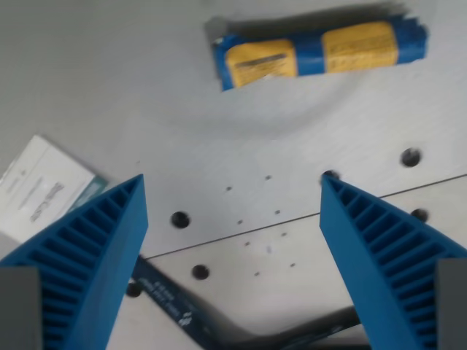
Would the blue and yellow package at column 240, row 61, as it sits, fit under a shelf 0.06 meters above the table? Yes.
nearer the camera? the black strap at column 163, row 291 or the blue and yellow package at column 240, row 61 The blue and yellow package.
